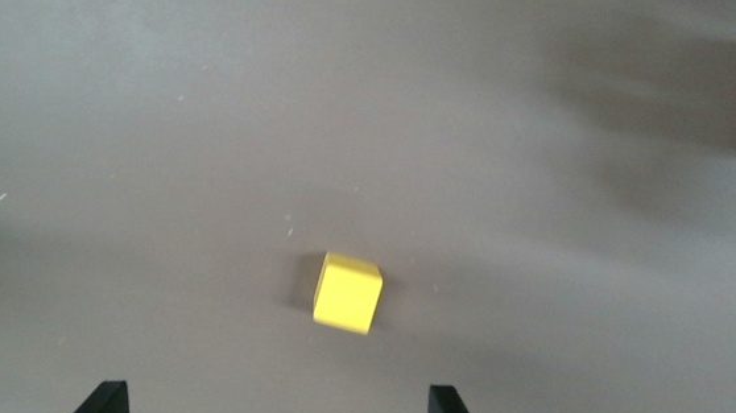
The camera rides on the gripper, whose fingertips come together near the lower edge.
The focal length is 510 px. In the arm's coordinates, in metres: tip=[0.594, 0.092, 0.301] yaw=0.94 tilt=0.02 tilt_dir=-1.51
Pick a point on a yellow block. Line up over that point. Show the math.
Yellow block: at (350, 283)
Spot straight below the gripper: (306, 233)
Offset right in the picture ≈ 0.038 m
Offset up in the picture ≈ -0.034 m
Picture right, in the arm's axes = (cos(yaw), sin(yaw)) = (cos(0.94), sin(0.94)) = (0.590, 0.808)
Picture up, in the arm's axes = (-sin(yaw), cos(yaw)) = (-0.808, 0.590)
Move = offset right × picture right + offset up × picture up = 0.038 × (0.590, 0.808) + (-0.034) × (-0.808, 0.590) = (0.050, 0.011) m
Target = tip + move = (0.594, 0.092) + (0.050, 0.011) = (0.644, 0.103) m
Distance to move = √(0.050² + 0.011²) = 0.051 m
Lined up to begin with (within 0.02 m)? 0.051 ≥ 0.02, so no
